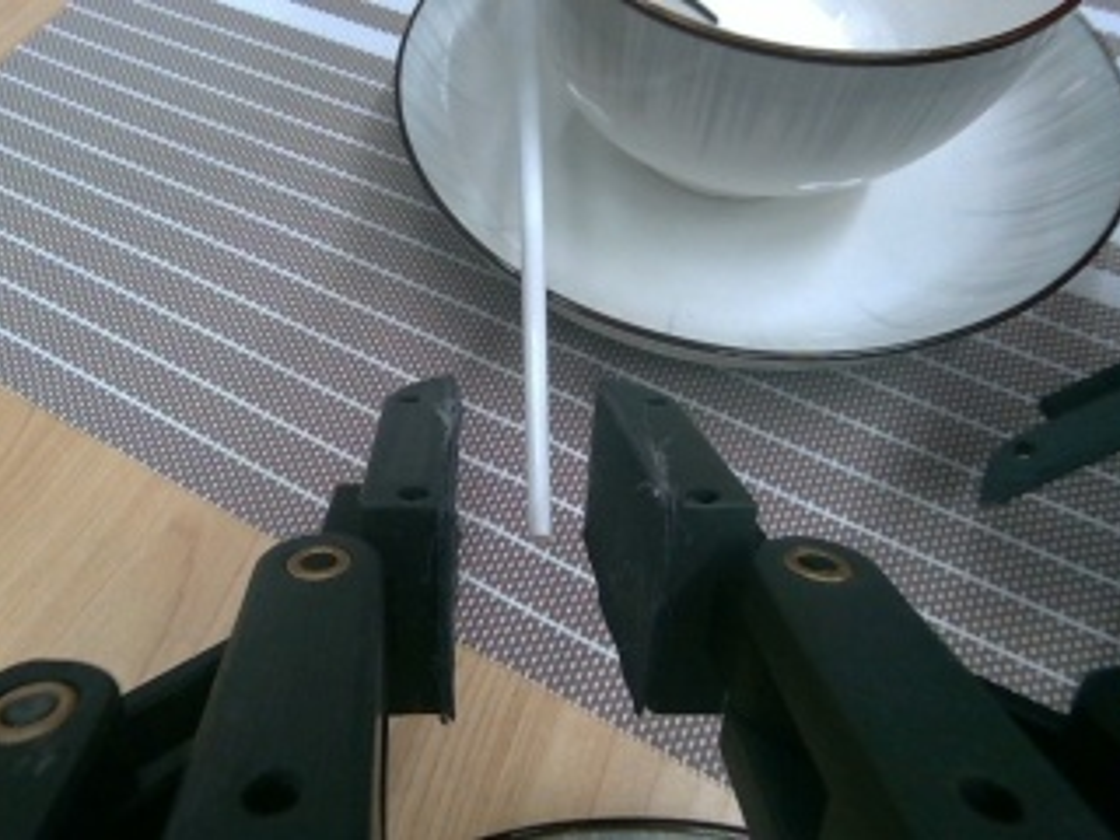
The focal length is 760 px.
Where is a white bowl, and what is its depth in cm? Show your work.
Pixel: (782, 99)
Edge pixels: (572, 98), (995, 98)
Apparent size = 995 - 572 = 423 px
Real size ≈ 8.4 cm
Depth = focal length · real size / apparent size = 760 · 8.4 / 423 = 15.1 cm
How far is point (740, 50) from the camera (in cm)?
13.4
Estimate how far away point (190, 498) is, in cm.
17.8
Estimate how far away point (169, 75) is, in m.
0.247
